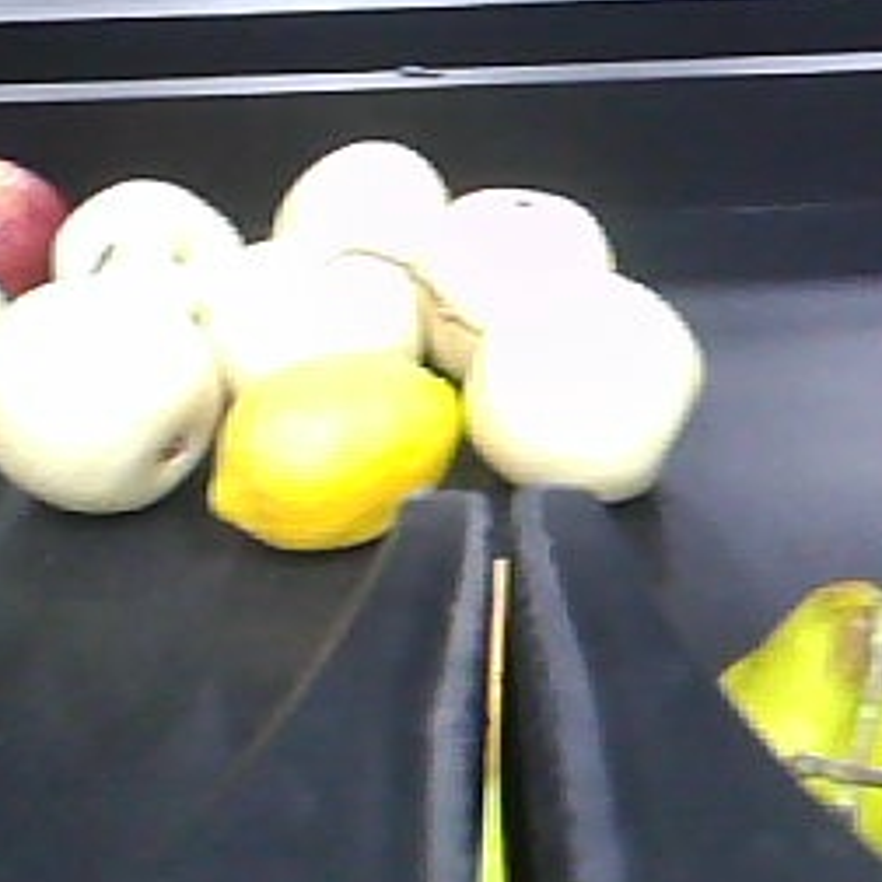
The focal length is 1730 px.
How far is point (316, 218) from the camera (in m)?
0.702
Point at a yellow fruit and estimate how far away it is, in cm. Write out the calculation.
Position in the image: (327, 442)
Edge pixels: (215, 451), (456, 451)
Size in the image = 456 - 215 = 241 px
Real size ~ 8.3 cm
Depth = focal length * real size / size in the image = 1730 * 8.3 / 241 = 59.6 cm
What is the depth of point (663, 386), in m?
0.591
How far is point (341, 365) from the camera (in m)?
0.602
